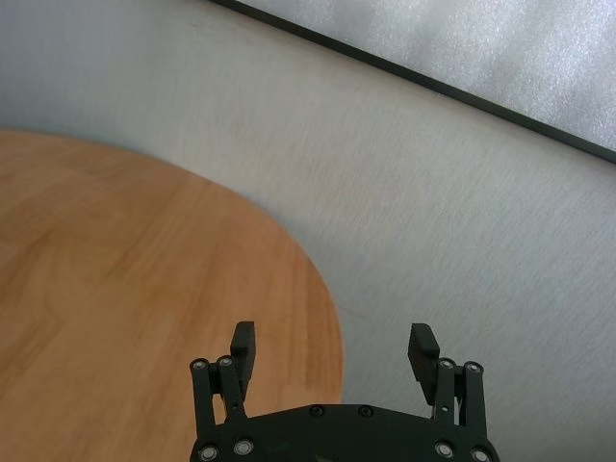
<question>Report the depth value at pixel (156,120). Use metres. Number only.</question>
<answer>0.579</answer>
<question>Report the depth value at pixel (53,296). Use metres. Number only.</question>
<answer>0.309</answer>
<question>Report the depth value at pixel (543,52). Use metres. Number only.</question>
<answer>0.405</answer>
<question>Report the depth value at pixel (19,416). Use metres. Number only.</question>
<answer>0.228</answer>
